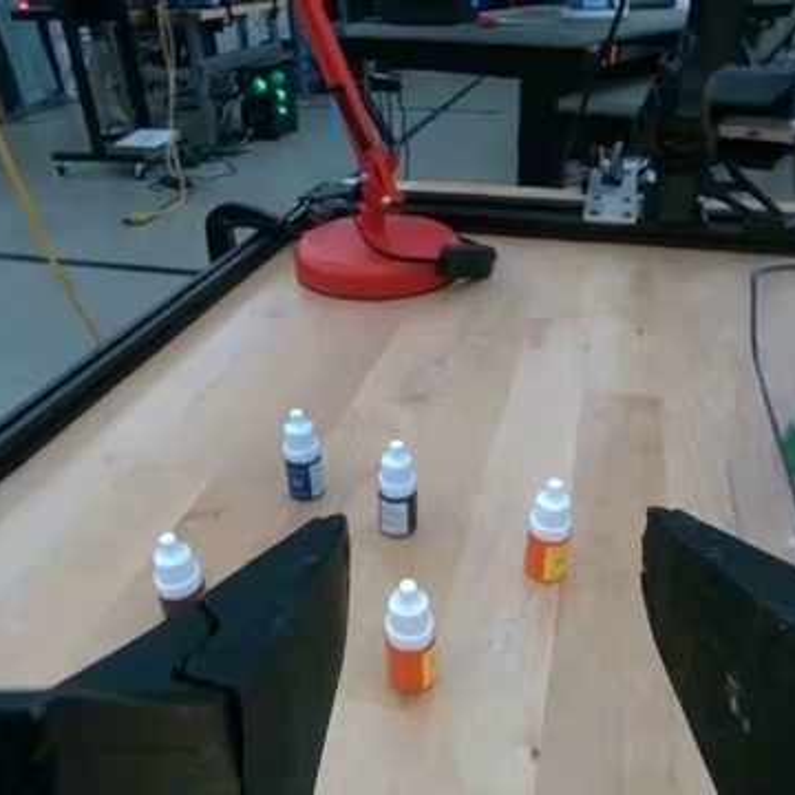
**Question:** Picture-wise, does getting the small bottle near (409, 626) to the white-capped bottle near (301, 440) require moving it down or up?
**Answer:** Up

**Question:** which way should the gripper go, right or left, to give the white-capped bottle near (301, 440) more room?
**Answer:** Right

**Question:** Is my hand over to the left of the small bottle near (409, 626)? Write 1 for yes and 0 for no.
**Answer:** 0

